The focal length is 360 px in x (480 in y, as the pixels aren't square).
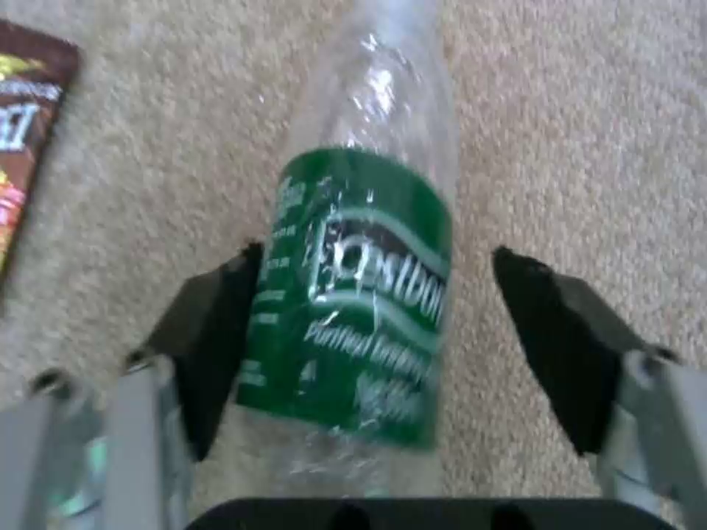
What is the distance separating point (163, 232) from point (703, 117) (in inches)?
10.12

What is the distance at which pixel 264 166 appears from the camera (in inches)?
5.79

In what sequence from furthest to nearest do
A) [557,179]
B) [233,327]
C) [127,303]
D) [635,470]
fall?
[557,179] → [127,303] → [233,327] → [635,470]

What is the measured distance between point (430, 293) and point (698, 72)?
0.20 meters

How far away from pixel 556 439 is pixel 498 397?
2.6cm

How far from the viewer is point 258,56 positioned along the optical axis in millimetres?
157

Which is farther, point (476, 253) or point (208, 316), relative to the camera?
point (476, 253)

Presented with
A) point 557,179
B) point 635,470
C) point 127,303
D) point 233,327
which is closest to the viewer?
point 635,470

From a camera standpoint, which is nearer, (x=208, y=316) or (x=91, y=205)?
(x=208, y=316)

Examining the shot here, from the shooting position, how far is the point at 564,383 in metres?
0.10

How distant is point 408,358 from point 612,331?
4.9 cm

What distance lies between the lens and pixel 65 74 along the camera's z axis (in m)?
0.14

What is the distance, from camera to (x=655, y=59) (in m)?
0.18

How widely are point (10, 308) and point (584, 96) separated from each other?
0.25 metres

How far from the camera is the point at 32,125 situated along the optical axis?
13.9 cm

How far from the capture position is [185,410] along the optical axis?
0.256 feet

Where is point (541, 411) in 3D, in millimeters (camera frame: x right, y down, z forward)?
(75, 43, 141)

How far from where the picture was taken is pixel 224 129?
14.8cm

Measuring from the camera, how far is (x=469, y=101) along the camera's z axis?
0.543 feet

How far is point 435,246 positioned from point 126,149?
0.12 metres

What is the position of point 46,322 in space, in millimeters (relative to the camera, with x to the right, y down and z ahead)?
(-109, 15, 126)

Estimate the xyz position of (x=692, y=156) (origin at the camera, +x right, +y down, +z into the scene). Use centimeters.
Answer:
(16.6, -4.1, 17.4)

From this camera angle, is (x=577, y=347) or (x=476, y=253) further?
(x=476, y=253)
